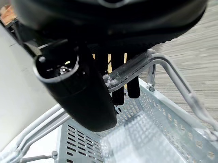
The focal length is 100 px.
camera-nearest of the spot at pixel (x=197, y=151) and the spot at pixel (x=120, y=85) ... spot at pixel (x=120, y=85)
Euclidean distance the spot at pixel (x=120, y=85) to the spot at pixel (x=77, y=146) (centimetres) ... 26.0
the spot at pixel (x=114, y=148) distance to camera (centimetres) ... 35.8
